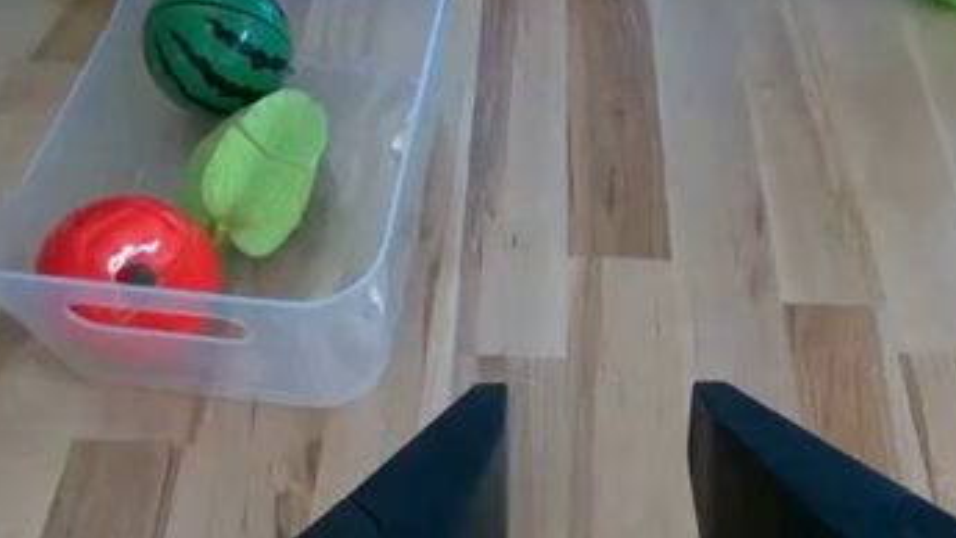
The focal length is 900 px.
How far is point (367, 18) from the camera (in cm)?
45.2
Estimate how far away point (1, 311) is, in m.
0.344
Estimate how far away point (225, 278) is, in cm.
35.6
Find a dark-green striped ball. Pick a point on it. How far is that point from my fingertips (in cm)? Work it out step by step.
Where the fingertips would meet: at (612, 423), depth ≈ 10.9 cm
Dark-green striped ball: at (217, 40), depth ≈ 36.1 cm
Ahead = object depth − fingertip depth = 36.1 − 10.9 = 25.2 cm
Right of the fingertips ≈ -13.4 cm
Down from the fingertips ≈ -11.1 cm
Straight-line distance = √(ahead² + right² + down²) = √(25.2² + (-13.4)² + (-11.1)²) = 30.6 cm
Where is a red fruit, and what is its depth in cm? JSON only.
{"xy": [131, 239], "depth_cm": 30.1}
